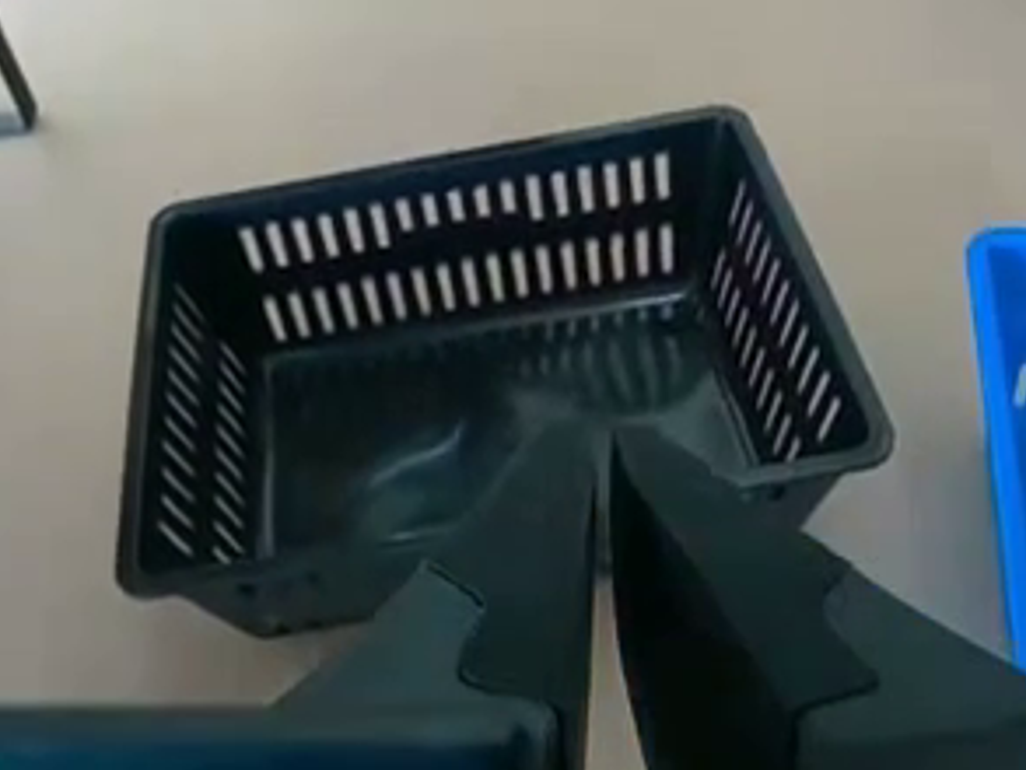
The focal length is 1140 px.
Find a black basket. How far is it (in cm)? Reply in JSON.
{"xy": [435, 302], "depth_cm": 31.7}
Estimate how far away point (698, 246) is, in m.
0.311
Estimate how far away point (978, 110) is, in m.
0.371
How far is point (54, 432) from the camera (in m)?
0.322
